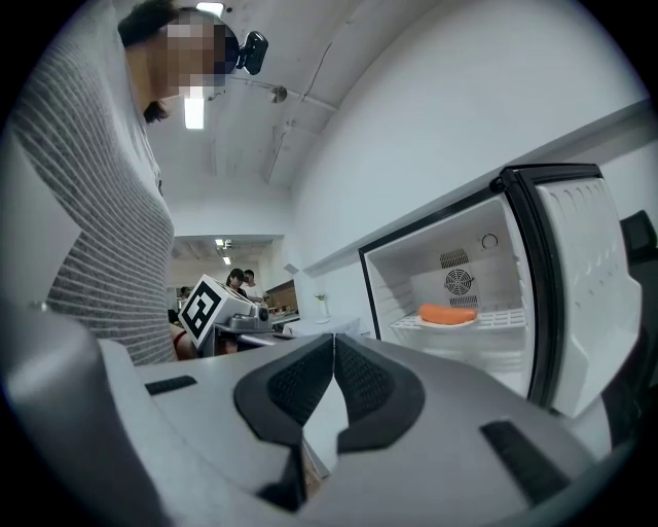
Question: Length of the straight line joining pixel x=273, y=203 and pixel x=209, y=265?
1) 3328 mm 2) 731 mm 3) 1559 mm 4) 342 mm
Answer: 1

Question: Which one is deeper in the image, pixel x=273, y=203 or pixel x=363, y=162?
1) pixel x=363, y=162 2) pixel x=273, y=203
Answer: 2

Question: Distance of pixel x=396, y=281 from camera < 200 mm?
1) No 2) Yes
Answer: 1

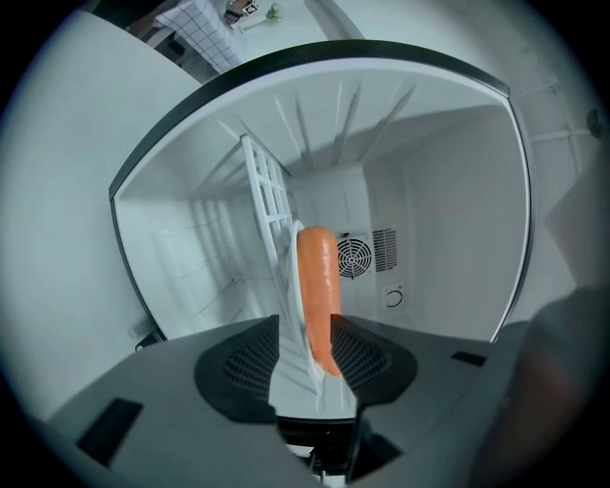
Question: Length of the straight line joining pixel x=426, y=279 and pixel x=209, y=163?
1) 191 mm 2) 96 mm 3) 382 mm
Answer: 3

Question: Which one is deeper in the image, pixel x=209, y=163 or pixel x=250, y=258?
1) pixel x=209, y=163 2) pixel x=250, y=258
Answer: 2

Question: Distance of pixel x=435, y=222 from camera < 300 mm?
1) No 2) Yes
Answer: 2

